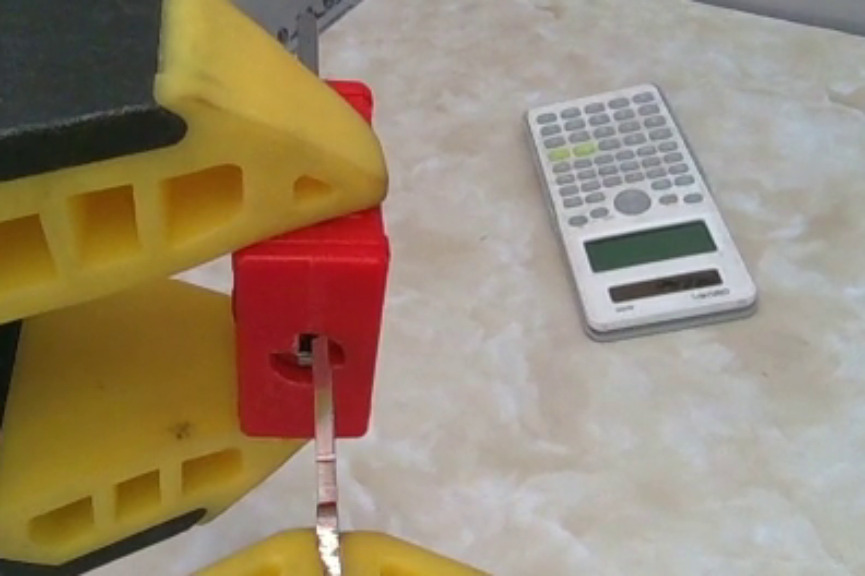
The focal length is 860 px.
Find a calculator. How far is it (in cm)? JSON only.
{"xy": [652, 256], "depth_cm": 42.0}
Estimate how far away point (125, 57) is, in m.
0.099
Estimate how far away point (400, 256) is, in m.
0.482
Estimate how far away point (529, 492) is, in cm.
36.8
